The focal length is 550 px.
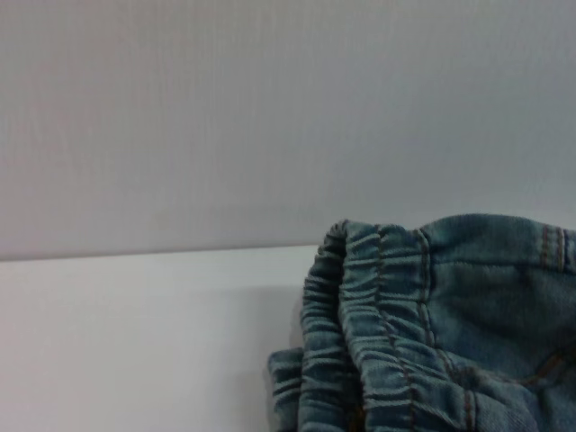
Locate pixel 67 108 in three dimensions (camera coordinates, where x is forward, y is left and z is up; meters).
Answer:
(0.248, 0.096, 0.050)

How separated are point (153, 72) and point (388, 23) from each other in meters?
0.11

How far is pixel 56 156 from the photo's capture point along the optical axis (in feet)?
0.86

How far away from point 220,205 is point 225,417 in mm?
111

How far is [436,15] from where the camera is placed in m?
0.25

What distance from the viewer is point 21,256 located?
295 millimetres

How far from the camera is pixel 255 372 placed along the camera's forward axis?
25.2cm

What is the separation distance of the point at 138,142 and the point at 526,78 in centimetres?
19.7

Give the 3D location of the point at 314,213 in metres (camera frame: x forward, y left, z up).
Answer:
(0.312, -0.019, 0.003)

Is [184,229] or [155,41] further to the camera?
[184,229]

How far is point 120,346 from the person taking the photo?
25.7cm

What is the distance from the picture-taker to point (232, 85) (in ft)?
0.83

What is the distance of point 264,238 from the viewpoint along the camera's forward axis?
1.037 ft

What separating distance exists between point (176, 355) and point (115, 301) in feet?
0.15

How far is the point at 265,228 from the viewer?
0.31 meters

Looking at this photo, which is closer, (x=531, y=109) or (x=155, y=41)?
(x=155, y=41)

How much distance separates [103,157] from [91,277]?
65 mm

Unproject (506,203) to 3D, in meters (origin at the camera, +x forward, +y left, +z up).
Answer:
(0.334, -0.136, 0.009)

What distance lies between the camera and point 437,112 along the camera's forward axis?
0.28 m

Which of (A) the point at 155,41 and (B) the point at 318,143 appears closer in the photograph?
(A) the point at 155,41

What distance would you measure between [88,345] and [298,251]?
12.3 centimetres
